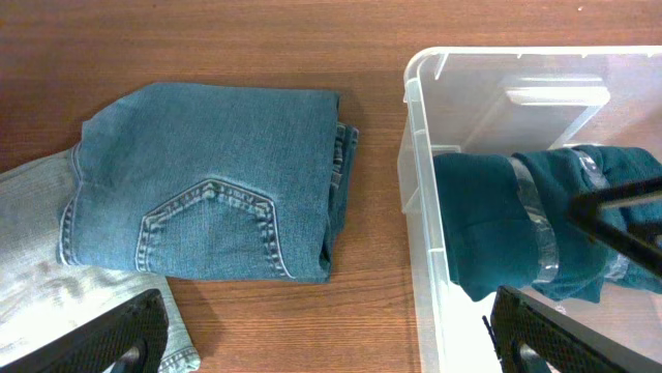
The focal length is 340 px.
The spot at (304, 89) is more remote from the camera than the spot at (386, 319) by 5.8 cm.
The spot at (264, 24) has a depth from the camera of 44.7 cm.
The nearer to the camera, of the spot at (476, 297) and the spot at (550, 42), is the spot at (476, 297).
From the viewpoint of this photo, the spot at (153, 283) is 30.3 cm away.
